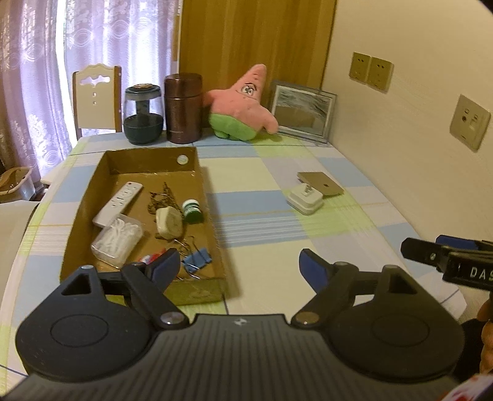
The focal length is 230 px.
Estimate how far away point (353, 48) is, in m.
0.542
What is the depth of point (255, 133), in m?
0.654
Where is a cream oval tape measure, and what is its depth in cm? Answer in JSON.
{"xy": [169, 223], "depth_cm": 34.5}
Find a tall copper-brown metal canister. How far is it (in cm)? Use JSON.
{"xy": [183, 108], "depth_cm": 58.5}
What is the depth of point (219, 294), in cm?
27.8
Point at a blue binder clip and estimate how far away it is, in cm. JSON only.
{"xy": [197, 259], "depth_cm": 32.6}
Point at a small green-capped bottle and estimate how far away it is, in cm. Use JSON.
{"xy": [193, 211], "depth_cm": 38.5}
